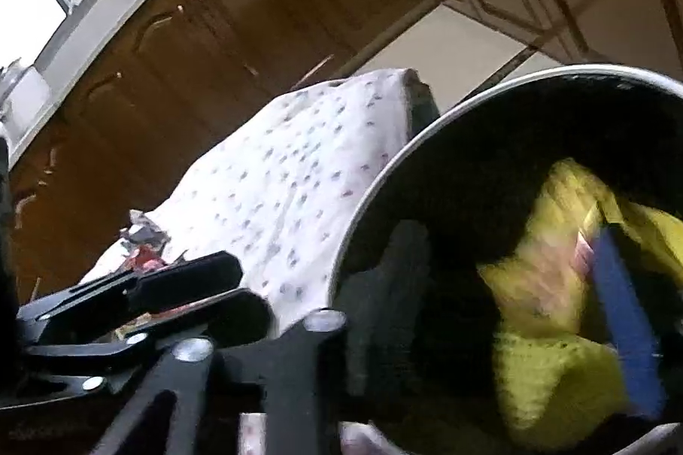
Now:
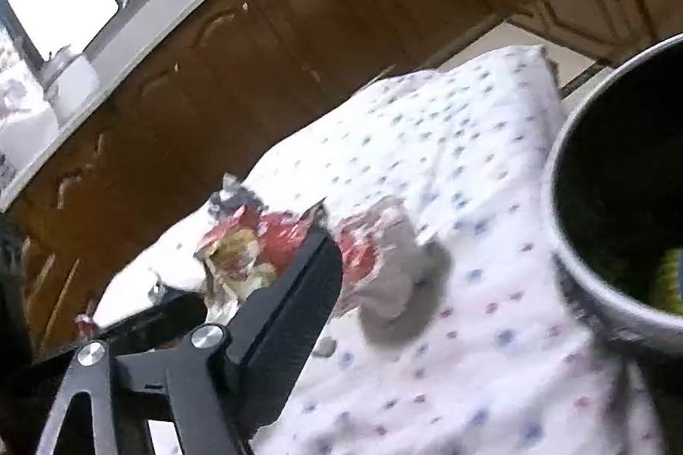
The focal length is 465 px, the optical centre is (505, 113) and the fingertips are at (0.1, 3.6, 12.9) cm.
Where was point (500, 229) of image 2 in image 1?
[313, 298]
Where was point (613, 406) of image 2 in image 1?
out of view
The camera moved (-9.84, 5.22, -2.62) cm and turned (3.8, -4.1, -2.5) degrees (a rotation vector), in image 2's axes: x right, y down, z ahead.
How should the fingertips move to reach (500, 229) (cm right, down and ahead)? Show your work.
Same point in image 1: (313, 298)
Lens distortion: too large to triangulate
Depth ~ 26.8 cm
Right of the camera = (x - centre x) * depth / focal length = (500 - 505) * 26.8 / 465 = -0.3 cm
Down from the camera = (y - centre y) * depth / focal length = (229 - 113) * 26.8 / 465 = 6.7 cm
Offset = (right, down, depth) - fingertips = (-0.3, 6.7, 26.8) - (0.1, 3.6, 12.9) = (-0.4, 3.1, 13.9) cm
Between the fingers? no
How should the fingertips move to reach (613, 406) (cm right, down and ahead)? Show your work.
Same point in image 1: out of view, so can't triangulate
Depth ~ 16.5 cm
Right of the camera ~ 4.6 cm
Down from the camera ~ 12.4 cm
Offset = (right, down, depth) - fingertips = (4.6, 12.4, 16.5) - (0.1, 3.6, 12.9) = (4.5, 8.8, 3.6) cm
Between the fingers? no
